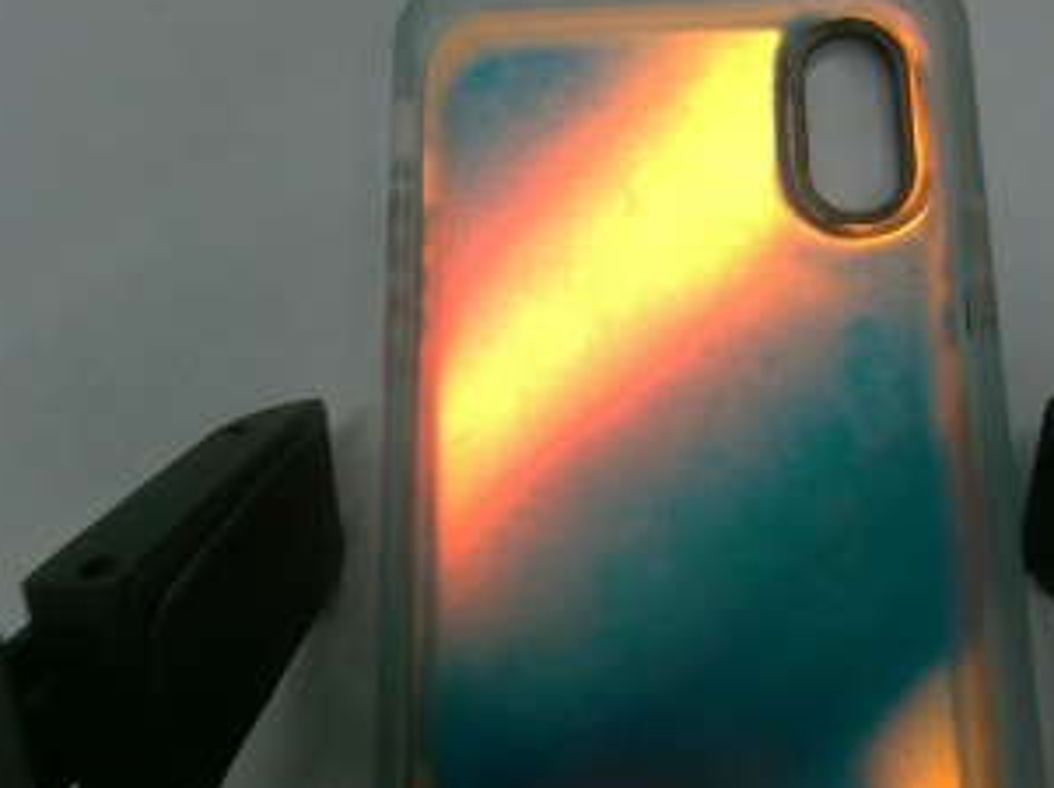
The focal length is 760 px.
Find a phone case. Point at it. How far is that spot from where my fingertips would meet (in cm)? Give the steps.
Where the fingertips would meet: pixel (671, 436), depth ≈ 11.4 cm
Phone case: pixel (688, 439), depth ≈ 10.9 cm
Forward = object depth - fingertip depth = 10.9 - 11.4 = -0.5 cm
Right of the fingertips ≈ 0.2 cm
Down from the fingertips ≈ 0.0 cm
Total distance = sqrt(forward^2 + right^2 + down^2) = sqrt((-0.5)^2 + 0.2^2 + 0.0^2) = 0.5 cm
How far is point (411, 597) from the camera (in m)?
0.106
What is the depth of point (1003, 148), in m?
0.113
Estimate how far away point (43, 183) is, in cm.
11.1
